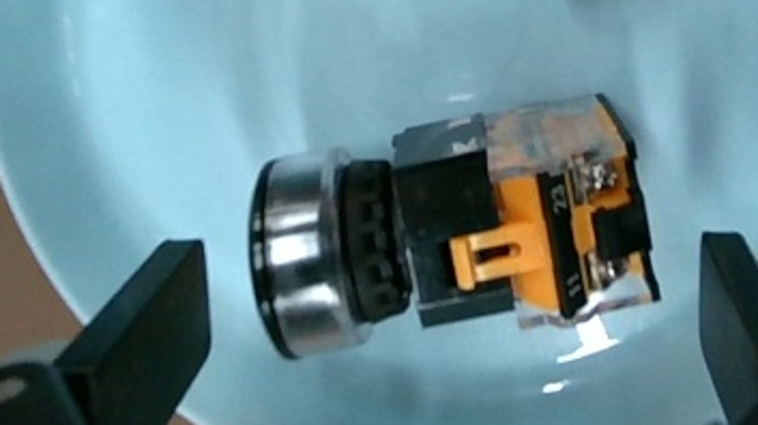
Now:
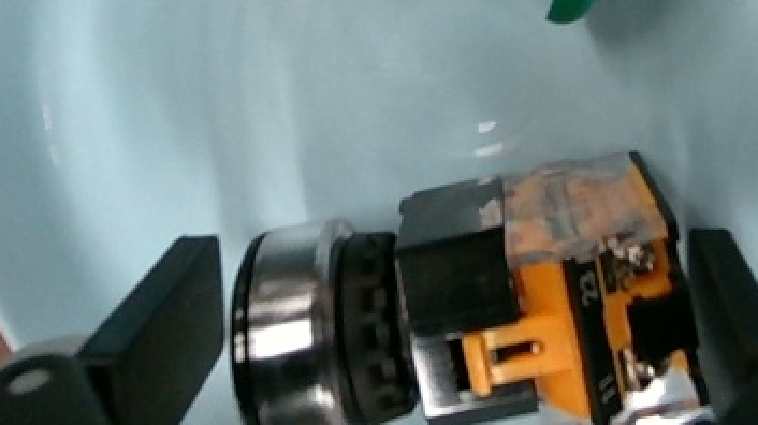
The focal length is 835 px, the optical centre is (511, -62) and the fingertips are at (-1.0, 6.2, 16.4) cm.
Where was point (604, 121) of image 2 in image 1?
[574, 65]
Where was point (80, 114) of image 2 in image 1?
[104, 58]
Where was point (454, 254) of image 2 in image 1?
[443, 172]
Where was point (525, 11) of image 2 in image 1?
out of view
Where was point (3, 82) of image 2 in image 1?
[36, 28]
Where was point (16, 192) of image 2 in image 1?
[46, 125]
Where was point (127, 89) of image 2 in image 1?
[147, 35]
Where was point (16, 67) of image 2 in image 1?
[47, 15]
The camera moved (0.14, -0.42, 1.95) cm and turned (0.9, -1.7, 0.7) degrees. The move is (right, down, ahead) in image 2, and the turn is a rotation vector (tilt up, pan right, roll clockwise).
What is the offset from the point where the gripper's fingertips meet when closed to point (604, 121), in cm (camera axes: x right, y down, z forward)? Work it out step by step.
In image 1: (574, 65)
Lens distortion: small
Corrected for the turn = (574, 65) rotated by (-0.9, 1.7, -0.7) degrees = (601, 78)
Parallax in y = 78 − 121 = -43 px
Pixels from centre = 78 − (-62) = 140 px
Depth = (focal length × move down − pixels from centre × move ahead) ÷ parallax = (835 × (-0.42) − 140 × 1.95) ÷ (-43) = (-350.7 − 273) ÷ (-43) = -623.7 ÷ (-43) = 14.5 cm
Right of the camera = (x − centre x) × depth ÷ focal length = (604 − 511) × 14.5 ÷ 835 = 1.6 cm
Down from the camera = (y − centre y) × depth ÷ focal length = (121 − (-62)) × 14.5 ÷ 835 = 3.2 cm
Offset = (right, down, depth) − fingertips = (1.6, 3.2, 14.5) − (-1.0, 6.2, 16.4) = (2.6, -3.0, -1.9) cm
Between the fingers? no
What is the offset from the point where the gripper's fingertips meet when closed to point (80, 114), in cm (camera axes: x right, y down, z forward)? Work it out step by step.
In image 1: (104, 58)
Lens distortion: small
Corrected for the turn = (104, 58) rotated by (-0.9, 1.7, -0.7) degrees = (135, 74)
Parallax in x = 135 − 80 = 55 px
Pixels from centre = 135 − 511 = -376 px
Depth = (focal length × move right − pixels from centre × move ahead) ÷ parallax = (835 × 0.14 − (-376) × 1.95) ÷ 55 = (116.9 − (-733.2)) ÷ 55 = 850.1 ÷ 55 = 15.5 cm
Right of the camera = (x − centre x) × depth ÷ focal length = (80 − 511) × 15.5 ÷ 835 = -8.0 cm
Down from the camera = (y − centre y) × depth ÷ focal length = (114 − (-62)) × 15.5 ÷ 835 = 3.3 cm
Offset = (right, down, depth) − fingertips = (-8.0, 3.3, 15.5) − (-1.0, 6.2, 16.4) = (-7.0, -2.9, -0.9) cm
Between the fingers? no
